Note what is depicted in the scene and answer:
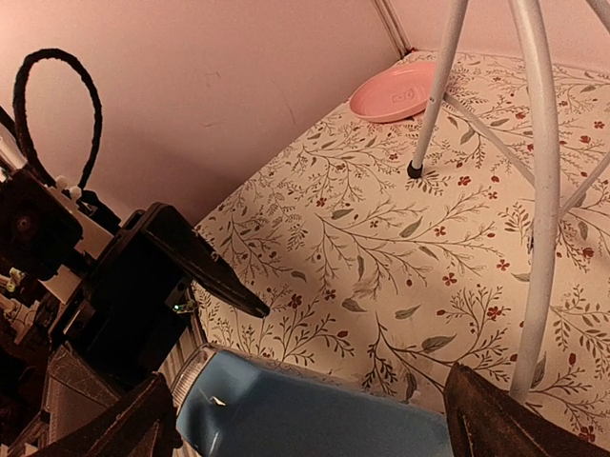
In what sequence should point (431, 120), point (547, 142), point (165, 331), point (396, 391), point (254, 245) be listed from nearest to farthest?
point (547, 142), point (165, 331), point (396, 391), point (431, 120), point (254, 245)

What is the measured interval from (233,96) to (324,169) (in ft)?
0.93

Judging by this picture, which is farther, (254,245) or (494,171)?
(254,245)

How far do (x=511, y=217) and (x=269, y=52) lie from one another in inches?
22.92

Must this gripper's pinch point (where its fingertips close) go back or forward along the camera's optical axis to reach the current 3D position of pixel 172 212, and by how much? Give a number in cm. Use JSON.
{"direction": "forward", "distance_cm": 6.8}

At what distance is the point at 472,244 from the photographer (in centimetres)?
30.2

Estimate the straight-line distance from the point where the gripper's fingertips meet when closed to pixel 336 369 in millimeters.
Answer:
217

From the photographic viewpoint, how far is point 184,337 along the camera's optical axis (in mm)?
437

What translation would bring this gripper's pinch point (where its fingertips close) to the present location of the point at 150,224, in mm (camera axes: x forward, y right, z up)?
(63, -83, 54)

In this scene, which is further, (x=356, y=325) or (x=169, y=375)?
(x=169, y=375)

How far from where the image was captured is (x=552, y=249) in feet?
0.41

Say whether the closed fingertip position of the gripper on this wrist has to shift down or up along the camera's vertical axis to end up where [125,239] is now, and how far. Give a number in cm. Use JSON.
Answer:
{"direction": "up", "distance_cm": 4.5}

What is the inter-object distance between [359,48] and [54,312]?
4.403 ft

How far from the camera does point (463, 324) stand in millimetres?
255

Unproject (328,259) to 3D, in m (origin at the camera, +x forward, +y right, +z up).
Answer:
(0.397, 0.027, -0.040)

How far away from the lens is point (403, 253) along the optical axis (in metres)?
0.34

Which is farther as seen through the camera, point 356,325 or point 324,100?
point 324,100

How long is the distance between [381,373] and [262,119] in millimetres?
593

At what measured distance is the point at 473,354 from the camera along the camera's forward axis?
23.3cm

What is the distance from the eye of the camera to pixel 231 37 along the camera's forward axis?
0.58 metres

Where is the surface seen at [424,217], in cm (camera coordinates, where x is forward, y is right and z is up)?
(35.7, 13.6, 1.1)

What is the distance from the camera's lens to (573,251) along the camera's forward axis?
0.23m

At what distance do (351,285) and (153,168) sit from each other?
0.51m

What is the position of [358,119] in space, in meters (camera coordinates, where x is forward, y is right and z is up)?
(0.591, 0.100, 0.204)

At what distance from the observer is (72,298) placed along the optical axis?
15.3 cm

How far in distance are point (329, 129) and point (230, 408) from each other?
0.59m

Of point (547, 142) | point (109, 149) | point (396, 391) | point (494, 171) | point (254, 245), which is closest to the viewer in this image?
point (547, 142)
